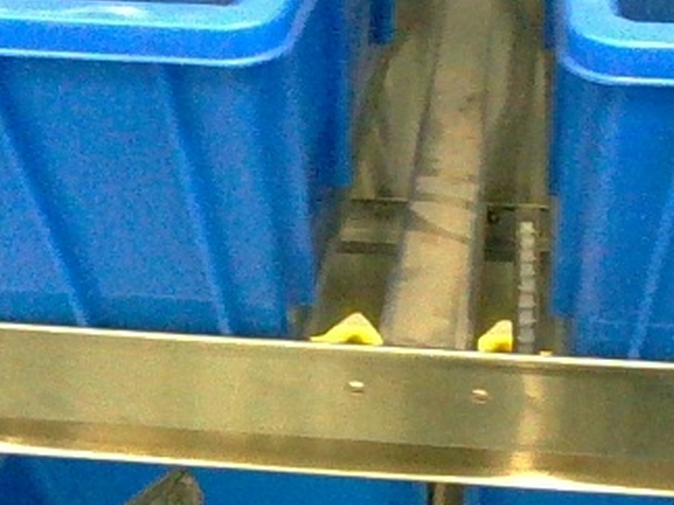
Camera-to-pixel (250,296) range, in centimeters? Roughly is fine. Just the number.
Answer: 36
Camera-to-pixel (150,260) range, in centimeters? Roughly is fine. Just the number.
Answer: 36
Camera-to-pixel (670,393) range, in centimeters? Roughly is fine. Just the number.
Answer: 31
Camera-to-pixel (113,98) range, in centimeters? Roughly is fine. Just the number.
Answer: 31
